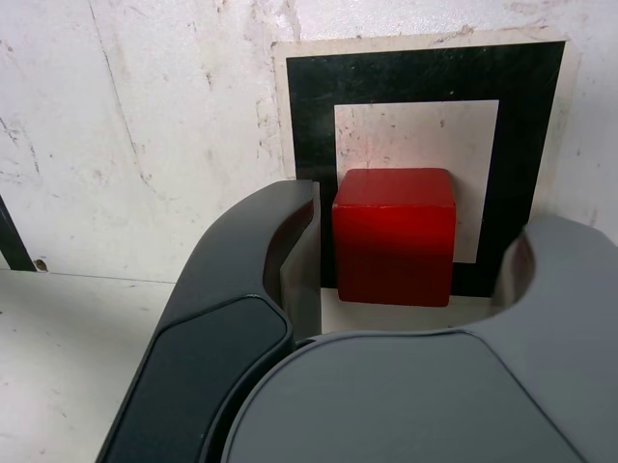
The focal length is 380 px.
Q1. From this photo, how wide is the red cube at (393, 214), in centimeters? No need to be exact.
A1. 4 centimeters.

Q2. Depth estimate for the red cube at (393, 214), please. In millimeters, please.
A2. 121 millimeters.

